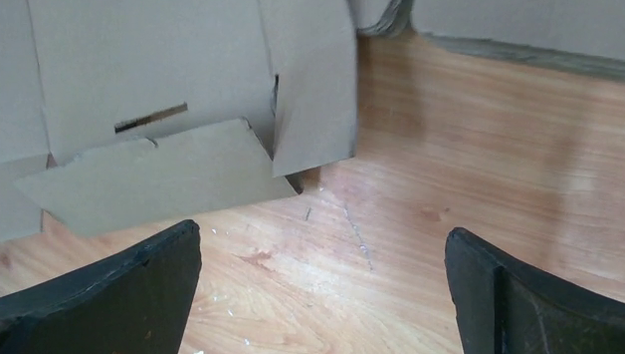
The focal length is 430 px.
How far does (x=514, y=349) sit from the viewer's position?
85 mm

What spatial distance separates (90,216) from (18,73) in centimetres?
14.0

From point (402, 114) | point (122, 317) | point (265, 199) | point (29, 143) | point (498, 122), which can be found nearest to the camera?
point (122, 317)

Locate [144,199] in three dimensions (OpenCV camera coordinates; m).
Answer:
(-0.101, 0.014, 0.264)

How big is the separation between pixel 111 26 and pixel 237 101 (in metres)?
0.12

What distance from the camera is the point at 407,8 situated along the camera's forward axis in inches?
8.04

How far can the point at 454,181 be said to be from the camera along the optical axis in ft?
0.69

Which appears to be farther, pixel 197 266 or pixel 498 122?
pixel 498 122

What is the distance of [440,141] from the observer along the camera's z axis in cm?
21.3

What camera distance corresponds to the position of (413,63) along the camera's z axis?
0.707 feet

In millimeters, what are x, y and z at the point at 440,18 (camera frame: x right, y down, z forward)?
(52, -65, 171)

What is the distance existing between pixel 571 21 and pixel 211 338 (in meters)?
0.27

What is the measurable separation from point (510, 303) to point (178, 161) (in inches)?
7.54

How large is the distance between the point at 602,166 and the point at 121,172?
249 mm

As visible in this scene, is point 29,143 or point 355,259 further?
point 29,143

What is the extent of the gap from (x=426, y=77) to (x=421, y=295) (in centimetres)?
11.4

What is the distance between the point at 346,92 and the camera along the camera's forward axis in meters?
0.19

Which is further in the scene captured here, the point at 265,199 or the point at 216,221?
the point at 216,221

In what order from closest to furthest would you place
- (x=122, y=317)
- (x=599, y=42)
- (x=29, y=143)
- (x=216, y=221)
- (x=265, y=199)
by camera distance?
(x=122, y=317), (x=599, y=42), (x=265, y=199), (x=216, y=221), (x=29, y=143)

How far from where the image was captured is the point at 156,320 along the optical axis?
11.5 cm

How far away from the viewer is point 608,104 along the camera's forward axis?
0.18 metres

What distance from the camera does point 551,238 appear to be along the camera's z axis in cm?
19.3

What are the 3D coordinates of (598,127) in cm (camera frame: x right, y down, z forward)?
(12.8, -2.2, 18.1)
